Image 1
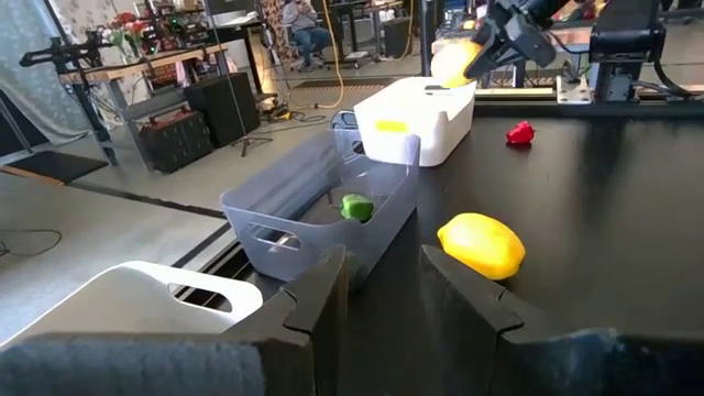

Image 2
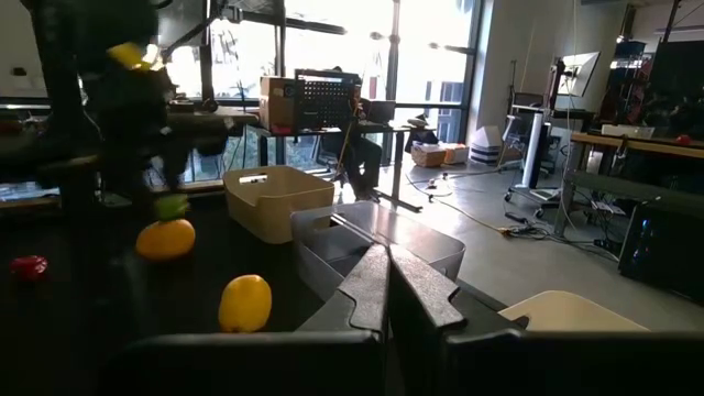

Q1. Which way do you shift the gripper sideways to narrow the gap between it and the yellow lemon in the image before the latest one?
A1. right

